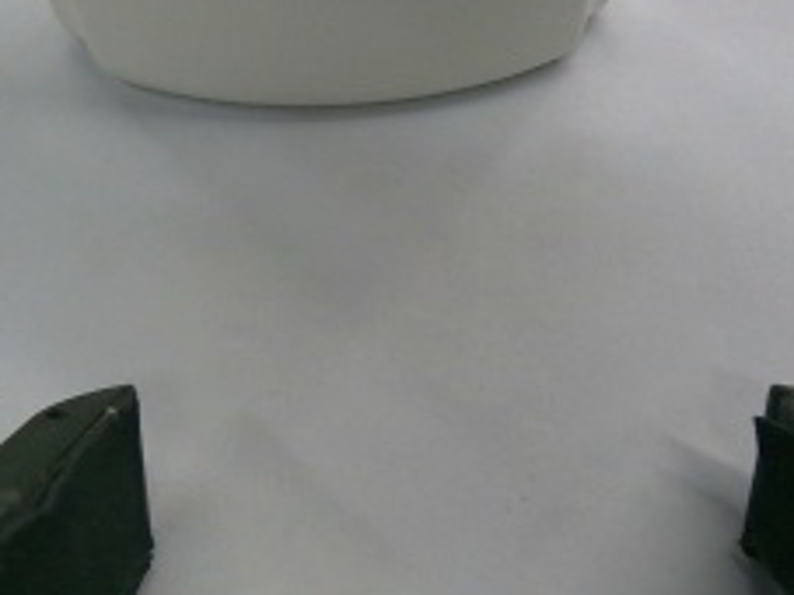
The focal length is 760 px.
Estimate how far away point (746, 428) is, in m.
0.11
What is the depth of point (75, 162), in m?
0.13
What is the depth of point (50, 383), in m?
0.11
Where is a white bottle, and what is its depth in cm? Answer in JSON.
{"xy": [239, 33], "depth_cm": 12.6}
